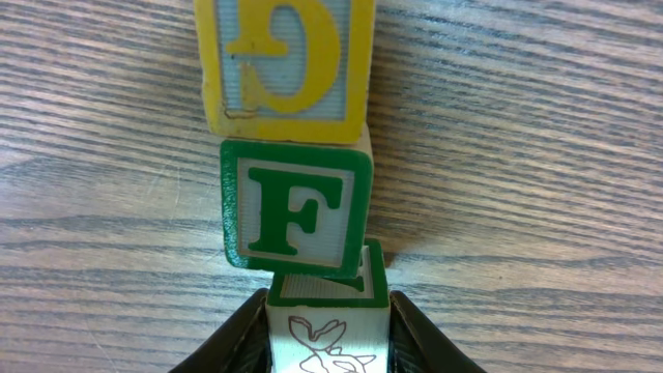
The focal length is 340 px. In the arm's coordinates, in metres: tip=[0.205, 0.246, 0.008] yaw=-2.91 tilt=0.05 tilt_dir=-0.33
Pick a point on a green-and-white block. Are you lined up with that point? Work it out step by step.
Green-and-white block: at (329, 331)
Spot straight below the gripper: (327, 308)
Error right in the image ~ 0.000 m
Error up in the image ~ 0.006 m, ignoring height (the point only appears below the landing spot because of the viewpoint)
Image right, in the arm's axes = (cos(yaw), sin(yaw)) = (cos(-2.91), sin(-2.91)) = (-0.973, -0.230)
Image up, in the arm's axes = (-sin(yaw), cos(yaw)) = (0.230, -0.973)
Move = error right * image right + error up * image up = 0.000 * (-0.973, -0.230) + 0.006 * (0.230, -0.973) = (0.001, -0.006) m
Goal = tip + move = (0.205, 0.246) + (0.001, -0.006) = (0.206, 0.240) m
Length of the move = sqrt(0.001**2 + (-0.006)**2) = 0.006 m
Lined up (within 0.02 m)? 0.006 < 0.02, so yes
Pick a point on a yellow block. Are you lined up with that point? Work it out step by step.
Yellow block: at (285, 66)
Spot straight below the gripper: (327, 308)
Error right in the image ~ -0.007 m
Error up in the image ~ 0.065 m
Image right, in the arm's axes = (cos(yaw), sin(yaw)) = (cos(-2.91), sin(-2.91)) = (-0.973, -0.230)
Image up, in the arm's axes = (-sin(yaw), cos(yaw)) = (0.230, -0.973)
Move = error right * image right + error up * image up = -0.007 * (-0.973, -0.230) + 0.065 * (0.230, -0.973) = (0.022, -0.062) m
Goal = tip + move = (0.205, 0.246) + (0.022, -0.062) = (0.227, 0.184) m
Length of the move = sqrt(0.022**2 + (-0.062)**2) = 0.066 m
Lined up (within 0.02 m)? 0.066 >= 0.02, so no
